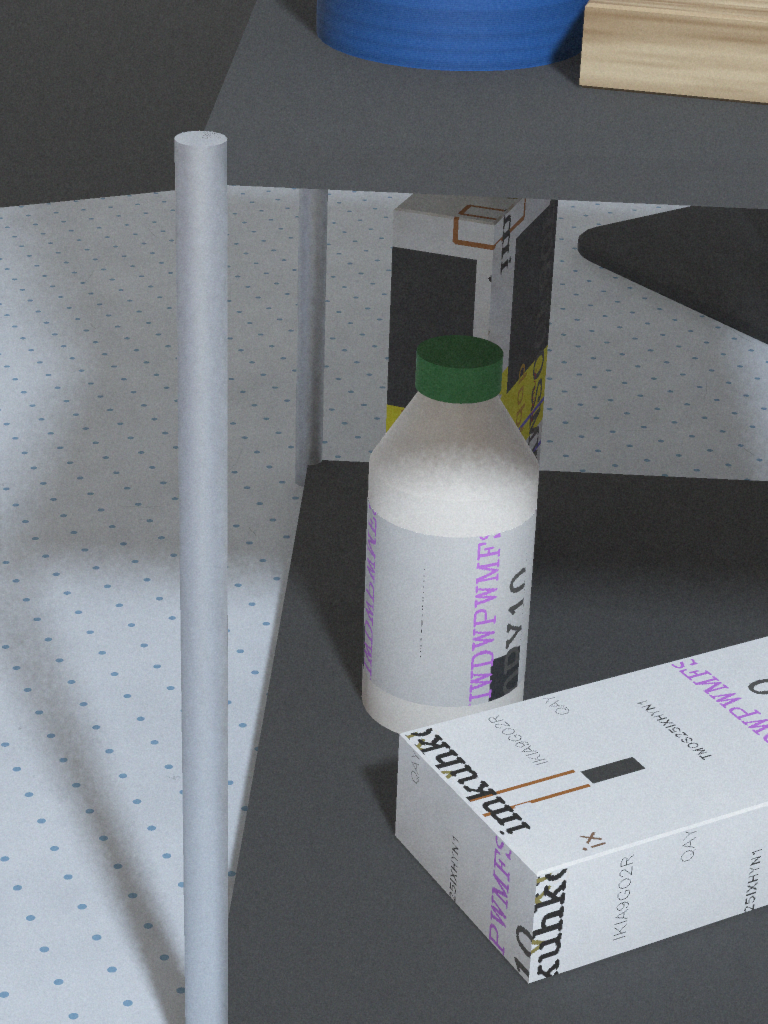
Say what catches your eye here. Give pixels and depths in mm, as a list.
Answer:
- bottle (448,545): 746 mm

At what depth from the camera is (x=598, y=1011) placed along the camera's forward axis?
652 millimetres

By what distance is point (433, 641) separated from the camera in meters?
0.764

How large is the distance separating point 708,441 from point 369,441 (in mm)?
165

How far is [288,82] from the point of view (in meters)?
0.558

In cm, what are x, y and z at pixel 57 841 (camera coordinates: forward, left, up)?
(74.0, 11.2, -11.3)

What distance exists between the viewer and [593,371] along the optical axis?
112.2 centimetres

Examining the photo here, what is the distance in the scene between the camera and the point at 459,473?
0.739m

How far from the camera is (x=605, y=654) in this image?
2.762 feet

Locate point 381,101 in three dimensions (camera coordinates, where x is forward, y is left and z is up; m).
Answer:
(0.545, 0.001, 0.103)

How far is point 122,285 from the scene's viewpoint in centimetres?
121.1

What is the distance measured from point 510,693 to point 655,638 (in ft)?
0.304

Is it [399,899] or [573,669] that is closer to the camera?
[399,899]

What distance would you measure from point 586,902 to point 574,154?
0.252 meters

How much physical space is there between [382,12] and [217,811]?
8.64 inches

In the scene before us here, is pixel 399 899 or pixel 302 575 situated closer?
pixel 399 899

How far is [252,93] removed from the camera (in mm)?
548

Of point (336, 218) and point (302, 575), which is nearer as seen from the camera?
point (302, 575)
